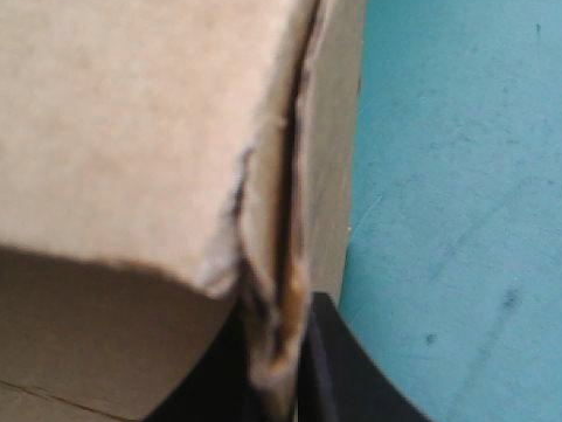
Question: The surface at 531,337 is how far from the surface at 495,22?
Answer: Around 164 mm, point to point.

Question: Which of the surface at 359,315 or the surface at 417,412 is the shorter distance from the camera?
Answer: the surface at 417,412

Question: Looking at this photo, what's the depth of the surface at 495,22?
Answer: Somewhere near 304 mm.

